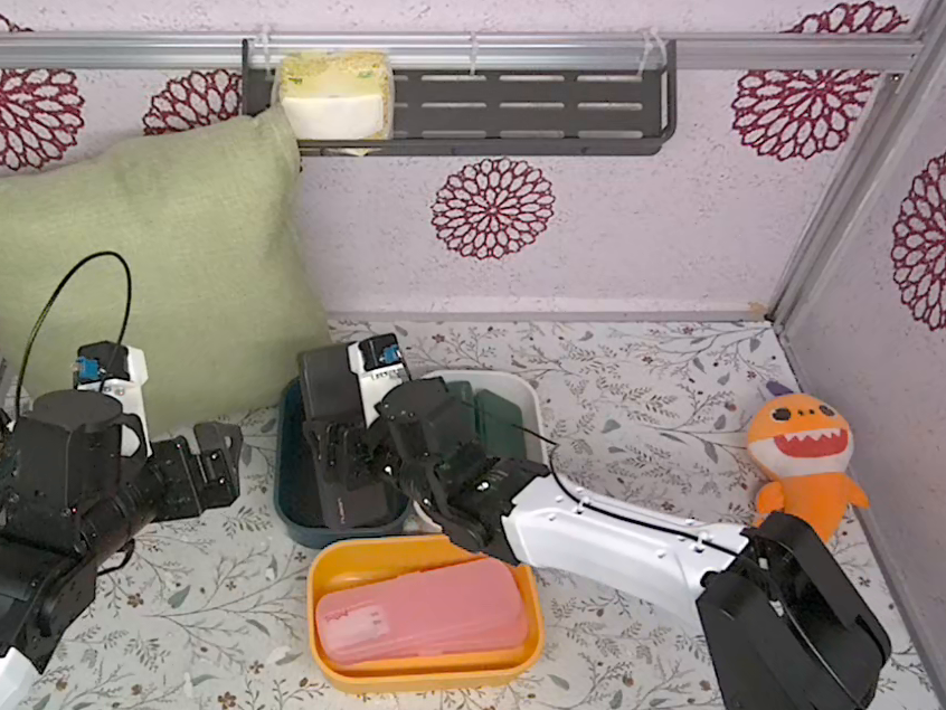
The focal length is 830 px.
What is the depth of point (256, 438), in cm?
110.6
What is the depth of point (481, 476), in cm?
70.1
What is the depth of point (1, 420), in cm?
105.7
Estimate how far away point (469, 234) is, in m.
1.189
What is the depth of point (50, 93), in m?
1.007
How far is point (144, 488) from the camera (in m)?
0.621
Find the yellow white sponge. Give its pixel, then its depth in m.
(325, 94), 0.921 m
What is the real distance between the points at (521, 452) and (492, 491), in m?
0.399
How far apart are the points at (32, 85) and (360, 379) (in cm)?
56.3
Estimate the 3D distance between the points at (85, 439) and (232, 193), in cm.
42.4
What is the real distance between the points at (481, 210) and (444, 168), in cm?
9.0
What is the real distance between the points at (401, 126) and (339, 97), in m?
0.081
